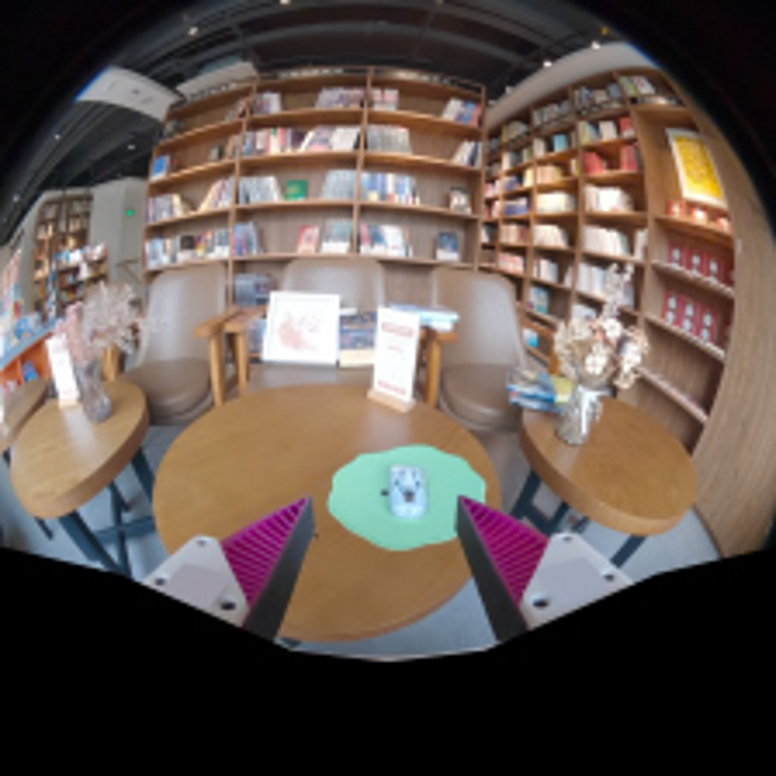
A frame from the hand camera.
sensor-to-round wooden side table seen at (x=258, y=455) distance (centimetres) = 49.1
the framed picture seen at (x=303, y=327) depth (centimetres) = 114.8
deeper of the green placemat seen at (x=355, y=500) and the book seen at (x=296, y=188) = book
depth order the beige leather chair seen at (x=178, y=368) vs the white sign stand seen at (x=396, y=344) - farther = beige leather chair
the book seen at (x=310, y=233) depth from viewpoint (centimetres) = 201.1
